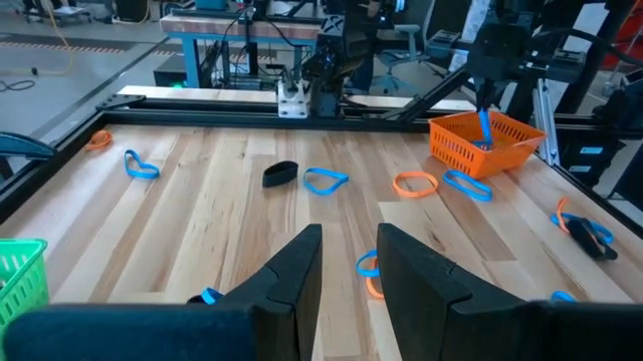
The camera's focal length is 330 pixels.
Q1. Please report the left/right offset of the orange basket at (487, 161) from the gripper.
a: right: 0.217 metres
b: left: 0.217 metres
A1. a: right: 0.217 metres

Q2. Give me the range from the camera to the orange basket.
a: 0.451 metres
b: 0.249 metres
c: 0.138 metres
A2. a: 0.451 metres

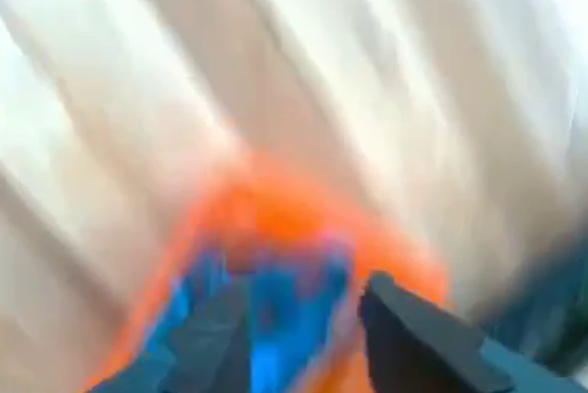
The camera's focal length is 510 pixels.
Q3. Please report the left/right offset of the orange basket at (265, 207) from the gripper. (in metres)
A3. left: 0.012 metres

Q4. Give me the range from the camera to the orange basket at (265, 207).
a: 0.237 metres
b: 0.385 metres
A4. a: 0.237 metres

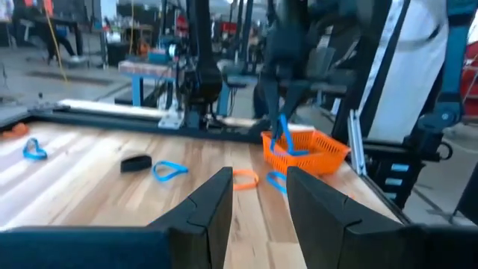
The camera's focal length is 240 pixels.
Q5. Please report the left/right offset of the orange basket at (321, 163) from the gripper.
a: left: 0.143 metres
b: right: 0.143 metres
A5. b: right: 0.143 metres

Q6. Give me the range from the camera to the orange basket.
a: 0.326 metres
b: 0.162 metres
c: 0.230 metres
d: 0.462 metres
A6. d: 0.462 metres

